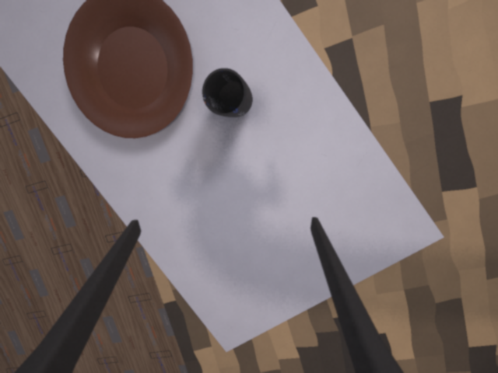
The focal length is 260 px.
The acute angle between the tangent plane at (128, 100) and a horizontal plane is 0°.
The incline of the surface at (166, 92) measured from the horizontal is 26°.
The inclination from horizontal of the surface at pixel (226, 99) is 0°.
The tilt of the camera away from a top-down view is 15°.
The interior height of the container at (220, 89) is 4.3 cm.
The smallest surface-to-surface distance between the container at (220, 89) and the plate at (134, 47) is 2.6 cm.
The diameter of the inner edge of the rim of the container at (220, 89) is 3.6 cm.
